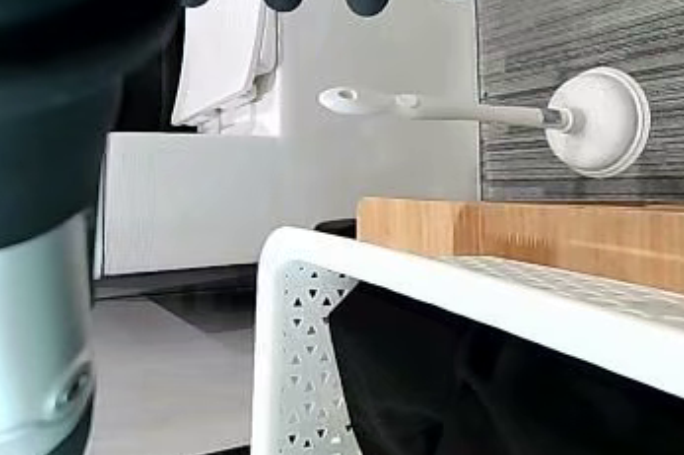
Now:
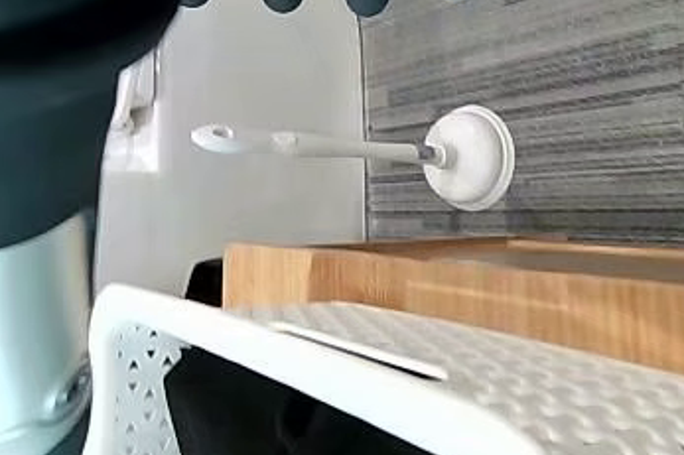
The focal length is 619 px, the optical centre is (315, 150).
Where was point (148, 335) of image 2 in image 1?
[310, 276]
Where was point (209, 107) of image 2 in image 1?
[329, 73]
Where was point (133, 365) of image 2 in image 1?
[297, 302]
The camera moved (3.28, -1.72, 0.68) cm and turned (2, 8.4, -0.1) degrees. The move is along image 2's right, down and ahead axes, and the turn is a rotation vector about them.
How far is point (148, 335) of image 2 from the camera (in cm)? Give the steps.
Match in image 1: (310, 276)
Lens distortion: small
Corrected for the turn = (310, 276) rotated by (-2, -8.4, 0.1) degrees = (218, 300)
Parallax in x = 218 - 148 = 70 px
Pixels from centre = 218 - 315 = -97 px
Depth = (focal length * move right - pixels from centre * move ahead) / parallax = (619 * 3.28 - (-97) * 0.68) / 70 = (2030.32 - (-65.96)) / 70 = 2096.28 / 70 = 29.9 cm
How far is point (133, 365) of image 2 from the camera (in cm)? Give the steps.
Match in image 1: (297, 302)
Lens distortion: small
Corrected for the turn = (297, 302) rotated by (-2, -8.4, 0.1) degrees = (204, 328)
Parallax in x = 204 - 133 = 71 px
Pixels from centre = 204 - 315 = -111 px
Depth = (focal length * move right - pixels from centre * move ahead) / parallax = (619 * 3.28 - (-111) * 0.68) / 71 = (2030.32 - (-75.48)) / 71 = 2105.8 / 71 = 29.7 cm
